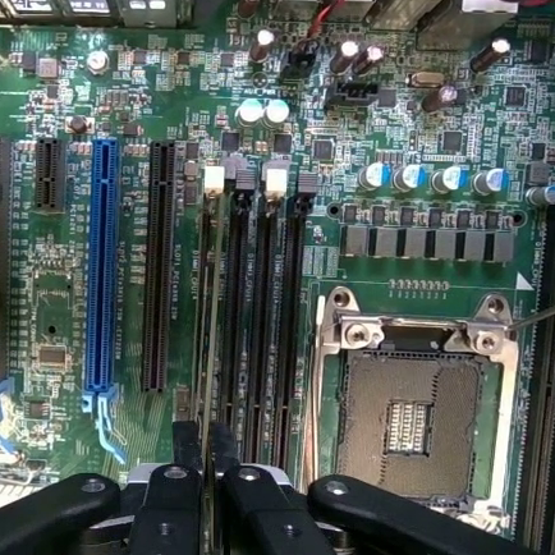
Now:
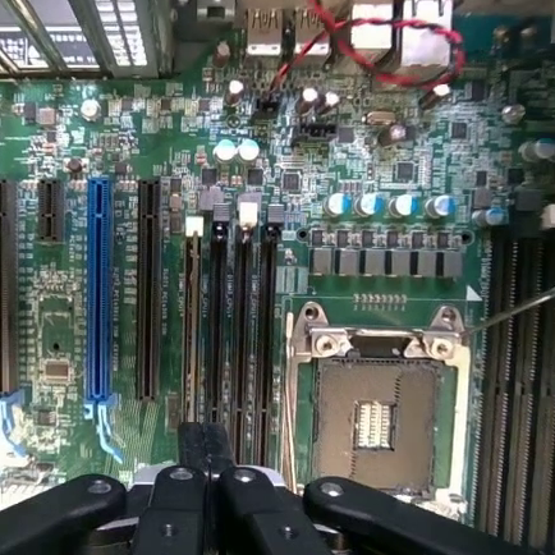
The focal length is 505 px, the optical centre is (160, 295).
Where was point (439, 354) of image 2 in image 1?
[484, 349]
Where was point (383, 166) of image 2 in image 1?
[427, 135]
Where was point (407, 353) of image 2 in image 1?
[447, 347]
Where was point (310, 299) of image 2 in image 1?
[339, 284]
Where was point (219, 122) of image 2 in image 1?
[243, 80]
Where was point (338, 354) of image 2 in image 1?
[369, 346]
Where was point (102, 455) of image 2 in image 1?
[101, 453]
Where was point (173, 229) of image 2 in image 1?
[187, 200]
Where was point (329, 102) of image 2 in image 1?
[371, 58]
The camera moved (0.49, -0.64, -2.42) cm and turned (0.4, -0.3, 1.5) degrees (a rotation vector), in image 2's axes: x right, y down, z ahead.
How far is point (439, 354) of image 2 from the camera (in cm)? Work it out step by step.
In image 1: (484, 349)
Lens distortion: small
Corrected for the turn = (484, 349) rotated by (-0.4, 0.3, -1.5) degrees = (489, 344)
Disparity in x = 489 - 439 = 50 px
Pixels from centre = 489 - 160 = 329 px
Depth = (focal length · move right - pixels from centre · move ahead) / disparity = (505 · 0.49 - 329 · (-2.42)) / 50 = (247.45 - (-796.18)) / 50 = 1043.63 / 50 = 20.9 cm
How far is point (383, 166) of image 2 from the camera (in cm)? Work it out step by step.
In image 1: (427, 135)
Lens distortion: small
Corrected for the turn = (427, 135) rotated by (-0.4, 0.3, -1.5) degrees = (426, 131)
Disparity in x = 426 - 383 = 43 px
Pixels from centre = 426 - 160 = 266 px
Depth = (focal length · move right - pixels from centre · move ahead) / disparity = (505 · 0.49 - 266 · (-2.42)) / 43 = (247.45 - (-643.72)) / 43 = 891.17 / 43 = 20.7 cm
